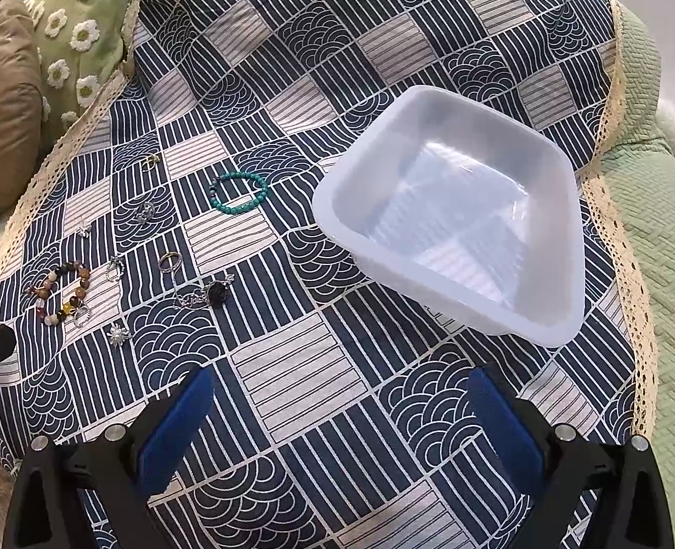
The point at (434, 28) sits 0.271 m from the camera.
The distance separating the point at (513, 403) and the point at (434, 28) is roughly 0.385 m.
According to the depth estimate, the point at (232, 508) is 0.155 m from the camera.
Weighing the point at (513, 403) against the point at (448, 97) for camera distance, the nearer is the point at (513, 403).
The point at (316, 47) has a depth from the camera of 0.312 m.
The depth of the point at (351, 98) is 0.354 m.
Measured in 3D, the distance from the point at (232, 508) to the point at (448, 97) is 0.450 m.
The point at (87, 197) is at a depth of 0.287 m.
